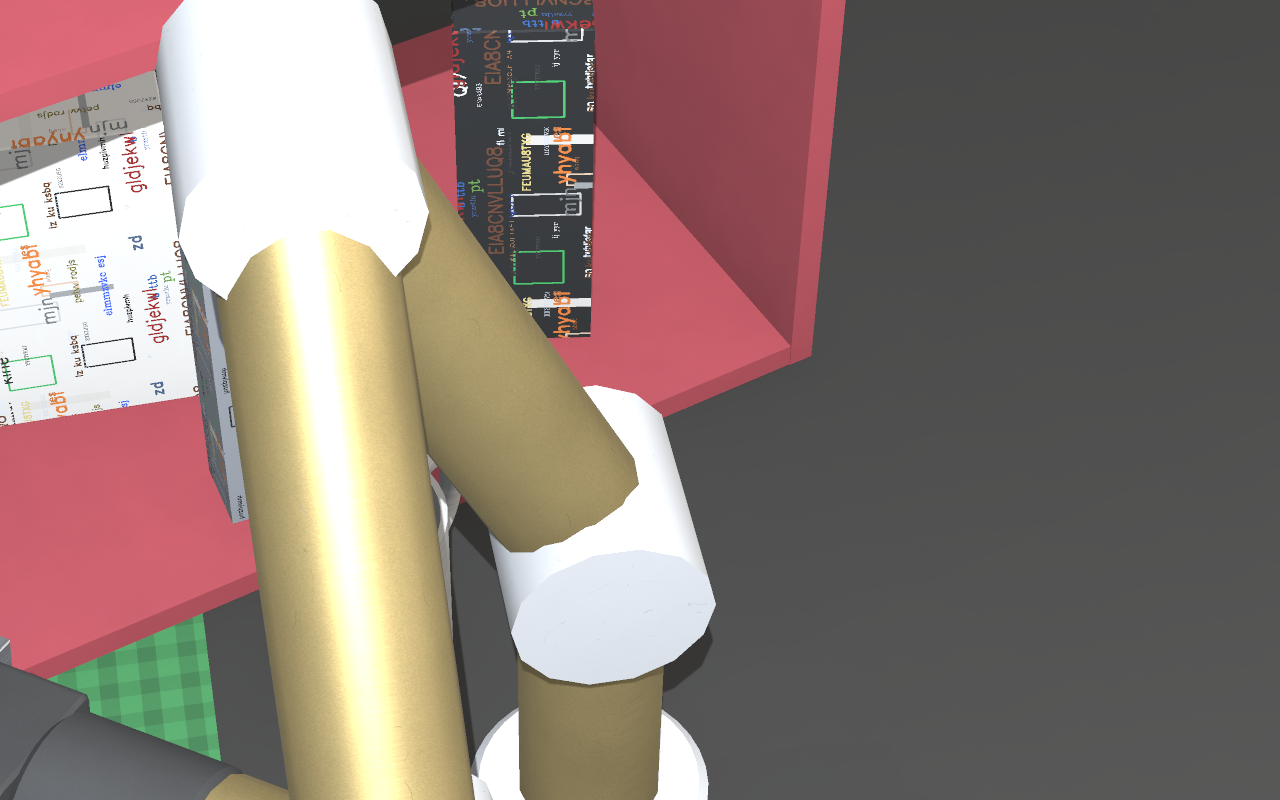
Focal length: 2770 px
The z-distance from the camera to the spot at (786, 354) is 1.35m.
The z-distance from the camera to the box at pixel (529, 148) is 1.26m.
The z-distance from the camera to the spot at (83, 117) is 1.20m.
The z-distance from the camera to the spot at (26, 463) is 1.29m.
